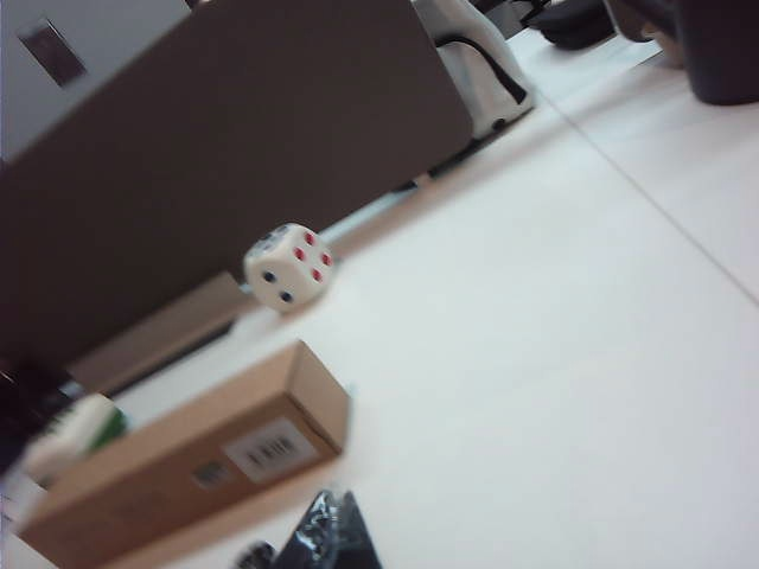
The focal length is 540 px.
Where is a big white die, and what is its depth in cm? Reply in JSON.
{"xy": [288, 266], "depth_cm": 63.3}
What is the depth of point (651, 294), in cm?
34.2
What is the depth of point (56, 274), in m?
0.854
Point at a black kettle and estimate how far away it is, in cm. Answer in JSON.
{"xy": [715, 34], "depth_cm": 44.2}
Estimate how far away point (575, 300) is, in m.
0.381
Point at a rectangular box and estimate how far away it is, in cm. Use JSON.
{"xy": [273, 421], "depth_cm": 38.0}
